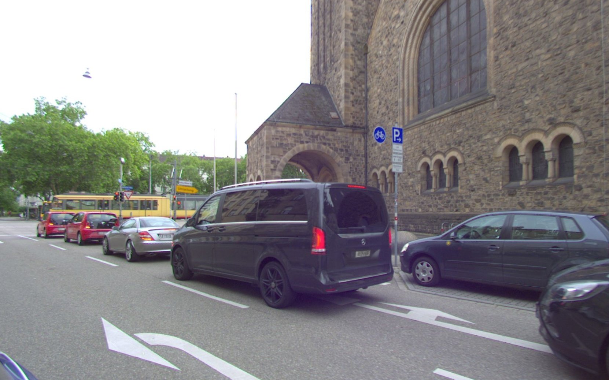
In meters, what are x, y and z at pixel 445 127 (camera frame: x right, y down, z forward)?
(6.88, -2.94, 17.62)

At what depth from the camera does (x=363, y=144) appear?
25278 millimetres

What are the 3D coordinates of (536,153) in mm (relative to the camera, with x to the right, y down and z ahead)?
(8705, -1310, 13438)

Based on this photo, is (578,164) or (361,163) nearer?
(578,164)

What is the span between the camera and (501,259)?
584 cm

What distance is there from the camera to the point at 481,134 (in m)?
15.4

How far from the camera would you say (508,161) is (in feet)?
47.5

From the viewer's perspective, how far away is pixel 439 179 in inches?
729

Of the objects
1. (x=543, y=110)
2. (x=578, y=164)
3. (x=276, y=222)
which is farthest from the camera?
(x=543, y=110)

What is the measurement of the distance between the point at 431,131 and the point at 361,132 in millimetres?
7084

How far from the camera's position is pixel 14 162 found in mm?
61905

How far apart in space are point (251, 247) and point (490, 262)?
3.95 meters

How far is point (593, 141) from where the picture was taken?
1109cm

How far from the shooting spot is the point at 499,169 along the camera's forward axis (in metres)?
14.5

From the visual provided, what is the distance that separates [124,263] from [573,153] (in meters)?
14.7

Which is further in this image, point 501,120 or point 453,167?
point 453,167

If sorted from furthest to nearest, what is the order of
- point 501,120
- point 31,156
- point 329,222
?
point 31,156 > point 501,120 > point 329,222

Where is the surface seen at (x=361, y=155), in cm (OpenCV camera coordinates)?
(394, -227, 2508)

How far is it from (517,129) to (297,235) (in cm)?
1231

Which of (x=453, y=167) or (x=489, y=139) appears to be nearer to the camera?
(x=489, y=139)

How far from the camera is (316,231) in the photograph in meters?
4.86

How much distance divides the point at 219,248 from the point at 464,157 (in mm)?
13333

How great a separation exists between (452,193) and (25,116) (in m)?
73.6
